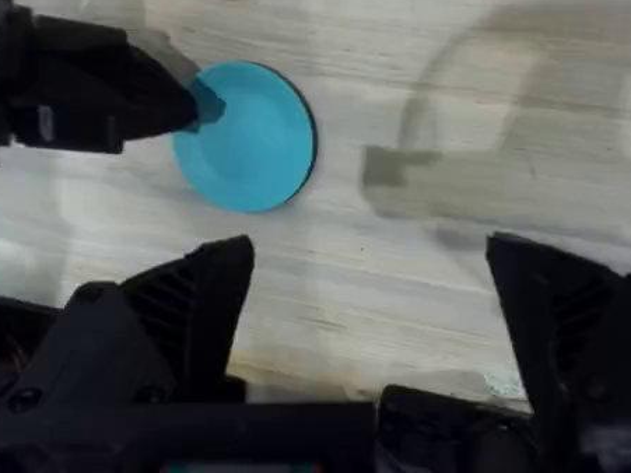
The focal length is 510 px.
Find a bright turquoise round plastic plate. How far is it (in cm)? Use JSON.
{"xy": [244, 156], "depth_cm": 39.7}
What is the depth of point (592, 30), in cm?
33.1
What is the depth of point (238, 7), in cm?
37.1
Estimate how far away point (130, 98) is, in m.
0.321
